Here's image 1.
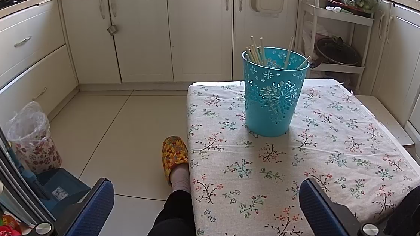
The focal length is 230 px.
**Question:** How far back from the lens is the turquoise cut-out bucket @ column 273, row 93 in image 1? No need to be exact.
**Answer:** 413 millimetres

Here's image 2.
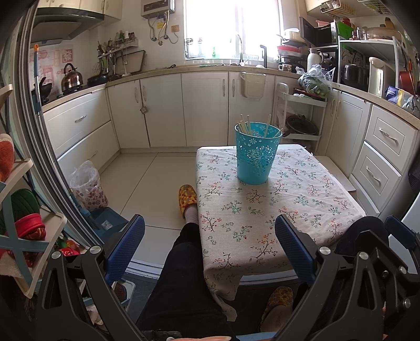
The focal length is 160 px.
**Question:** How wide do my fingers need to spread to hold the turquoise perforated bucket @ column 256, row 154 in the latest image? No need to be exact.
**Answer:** 114 millimetres

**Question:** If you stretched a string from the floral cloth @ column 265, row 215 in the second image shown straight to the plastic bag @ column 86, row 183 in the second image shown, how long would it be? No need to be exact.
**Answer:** 956 millimetres

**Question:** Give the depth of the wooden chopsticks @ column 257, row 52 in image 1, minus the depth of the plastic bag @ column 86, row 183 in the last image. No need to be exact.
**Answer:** -293 millimetres

